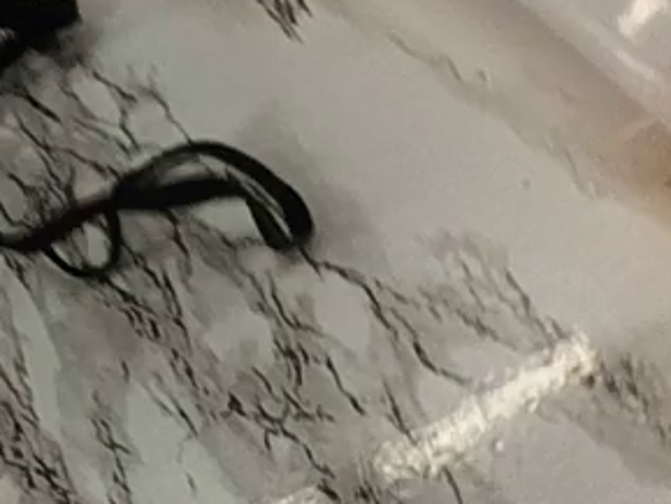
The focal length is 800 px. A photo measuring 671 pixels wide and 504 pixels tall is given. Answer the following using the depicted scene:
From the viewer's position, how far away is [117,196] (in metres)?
0.212

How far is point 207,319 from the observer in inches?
7.92

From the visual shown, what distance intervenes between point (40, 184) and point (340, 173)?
0.276 ft

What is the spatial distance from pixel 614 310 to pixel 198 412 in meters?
0.108

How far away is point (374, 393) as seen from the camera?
194 mm

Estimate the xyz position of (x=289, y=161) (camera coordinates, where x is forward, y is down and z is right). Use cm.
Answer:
(21.4, -2.4, -1.2)

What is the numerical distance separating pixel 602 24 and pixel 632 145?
0.041m

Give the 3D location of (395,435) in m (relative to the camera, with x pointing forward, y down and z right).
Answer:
(0.191, 0.044, 0.015)

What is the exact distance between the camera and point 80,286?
0.205 metres

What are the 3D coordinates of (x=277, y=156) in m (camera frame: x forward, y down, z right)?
(0.215, -0.026, -0.016)

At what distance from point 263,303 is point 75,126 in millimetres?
77

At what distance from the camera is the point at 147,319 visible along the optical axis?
0.661 ft

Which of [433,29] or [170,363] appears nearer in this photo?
[170,363]

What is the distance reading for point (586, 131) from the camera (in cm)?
21.5

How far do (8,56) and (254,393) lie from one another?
12.9 cm

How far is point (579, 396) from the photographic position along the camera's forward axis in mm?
192

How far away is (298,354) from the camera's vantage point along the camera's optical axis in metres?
0.198

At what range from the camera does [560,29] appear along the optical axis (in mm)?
194

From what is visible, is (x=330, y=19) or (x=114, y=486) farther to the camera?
(x=330, y=19)

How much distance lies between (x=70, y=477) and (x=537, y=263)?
5.12 inches

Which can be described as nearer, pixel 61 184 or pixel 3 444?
pixel 3 444
